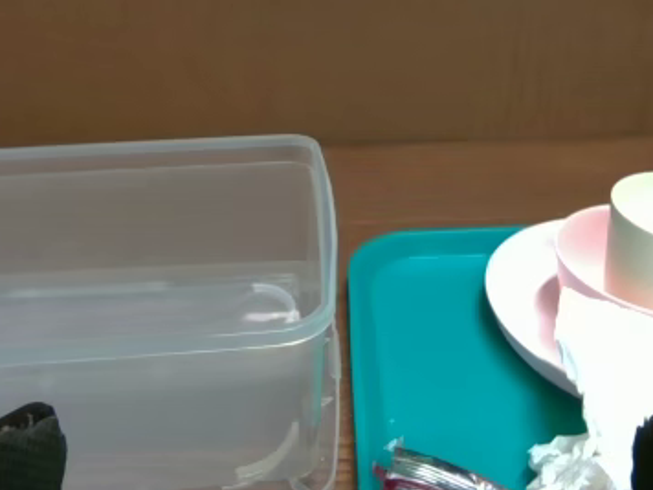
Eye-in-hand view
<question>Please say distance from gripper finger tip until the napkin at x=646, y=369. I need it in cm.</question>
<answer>23</answer>
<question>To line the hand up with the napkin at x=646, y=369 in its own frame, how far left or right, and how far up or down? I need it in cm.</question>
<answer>right by 14 / down by 11</answer>
